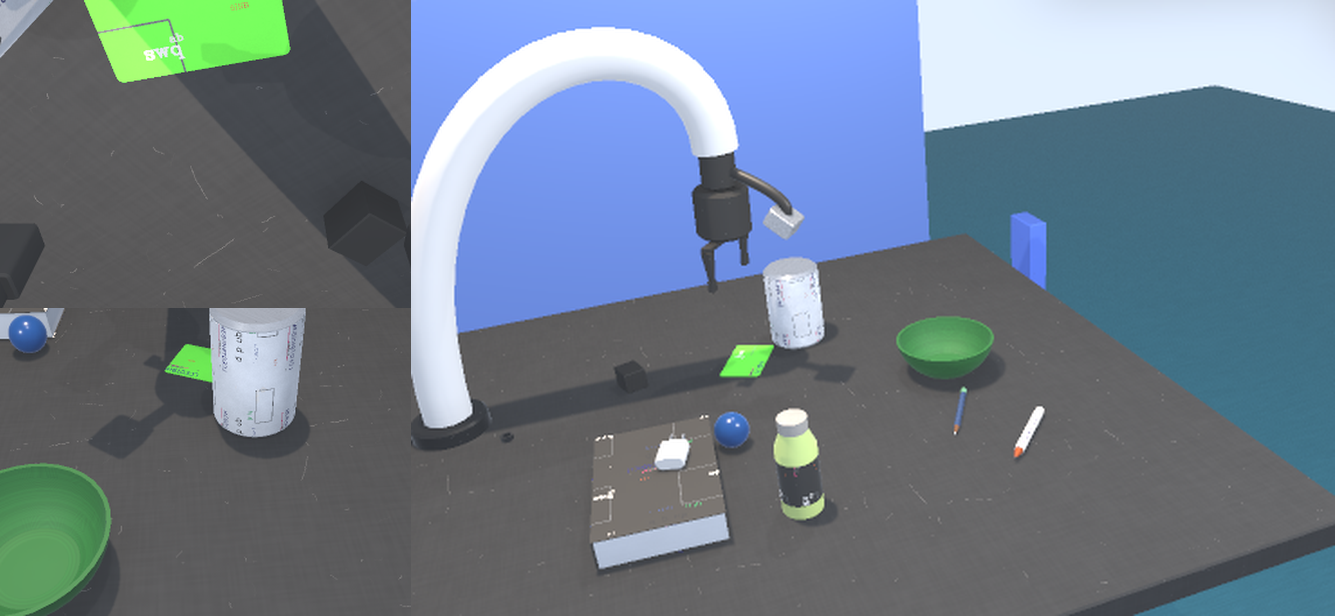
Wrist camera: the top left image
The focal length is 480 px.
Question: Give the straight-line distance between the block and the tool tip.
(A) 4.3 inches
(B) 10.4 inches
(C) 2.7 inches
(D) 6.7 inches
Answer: D

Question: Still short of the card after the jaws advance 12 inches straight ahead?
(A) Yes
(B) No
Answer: B

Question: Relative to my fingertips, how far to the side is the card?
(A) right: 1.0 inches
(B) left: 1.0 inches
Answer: B

